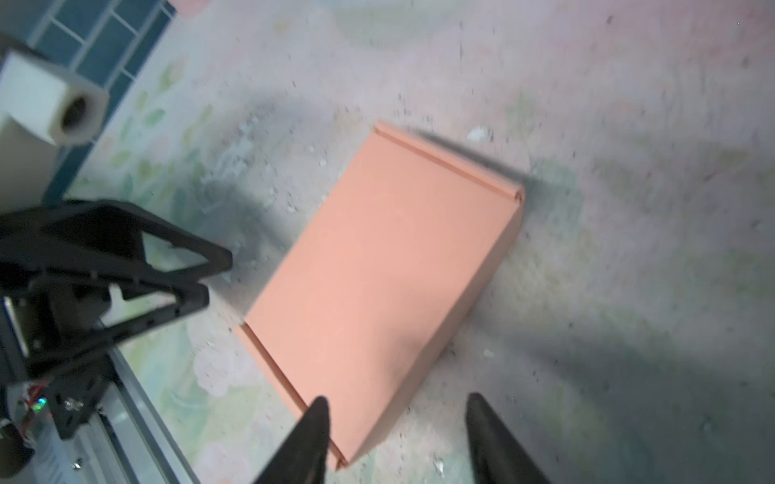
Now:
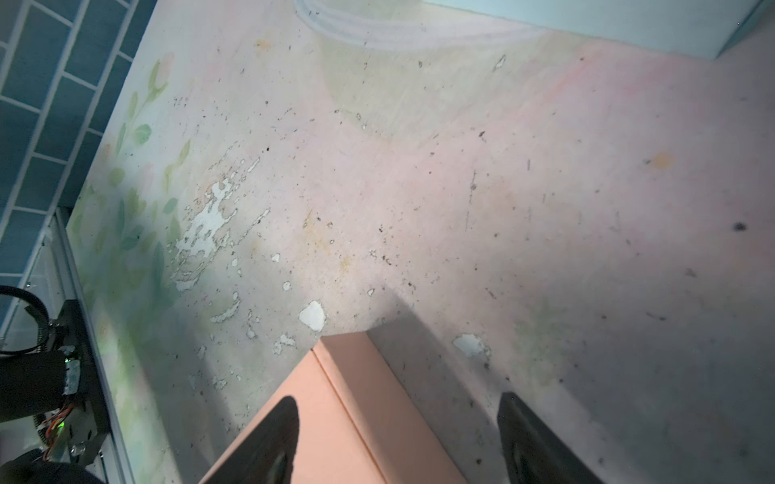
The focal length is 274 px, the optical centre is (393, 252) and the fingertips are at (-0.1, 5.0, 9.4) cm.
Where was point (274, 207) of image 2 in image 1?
[305, 117]
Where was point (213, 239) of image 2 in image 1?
[244, 160]
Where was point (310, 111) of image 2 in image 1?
[330, 50]
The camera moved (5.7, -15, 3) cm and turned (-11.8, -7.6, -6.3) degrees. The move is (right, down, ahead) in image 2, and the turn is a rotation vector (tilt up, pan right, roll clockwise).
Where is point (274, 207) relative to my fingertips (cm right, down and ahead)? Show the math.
Match in image 1: (305, 117)
Lens distortion: small
Without the rotation = (305, 117) rotated by (11.8, 7.6, 6.3) degrees = (354, 36)
Shift in y = 36 − 207 = -171 px
Pixels from centre = 36 − 252 = -216 px
Depth = (focal length × move down − pixels from centre × move ahead) / shift = (274 × (-15) − (-216) × 3) / (-171) = (-4110 − (-648)) / (-171) = -3462 / (-171) = 20.2 cm
Right of the camera ≈ -8.8 cm
Down from the camera ≈ -3.1 cm
Offset = (right, down, depth) − fingertips = (-8.8, -3.1, 20.2) − (-0.1, 5.0, 9.4) = (-8.7, -8.1, 10.8) cm
Would the fingertips close on that exact spot? no
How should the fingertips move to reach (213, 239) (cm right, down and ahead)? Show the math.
Match in image 1: (244, 160)
Lens distortion: small
Without the rotation = (244, 160) rotated by (11.8, 7.6, 6.3) degrees = (290, 85)
Shift in y = 85 − 239 = -154 px
Pixels from centre = 85 − 252 = -167 px
Depth = (focal length × move down − pixels from centre × move ahead) / shift = (274 × (-15) − (-167) × 3) / (-154) = (-4110 − (-501)) / (-154) = -3609 / (-154) = 23.4 cm
Right of the camera = (x − centre x) × depth / focal length = (213 − 393) × 23.4 / 274 = -15.4 cm
Down from the camera = (y − centre y) × depth / focal length = (239 − 252) × 23.4 / 274 = -1.1 cm
Offset = (right, down, depth) − fingertips = (-15.4, -1.1, 23.4) − (-0.1, 5.0, 9.4) = (-15.3, -6.1, 14.0) cm
Would the fingertips close on that exact spot? no
